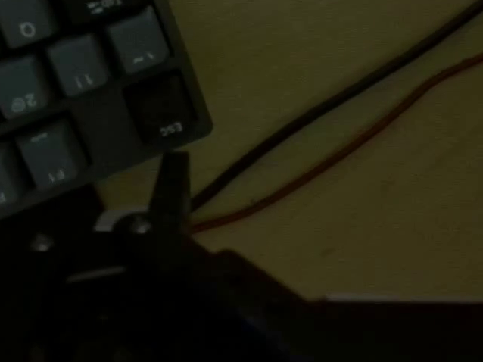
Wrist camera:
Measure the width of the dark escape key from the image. 0.020 meters
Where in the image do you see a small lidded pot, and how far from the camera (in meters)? no small lidded pot in this image
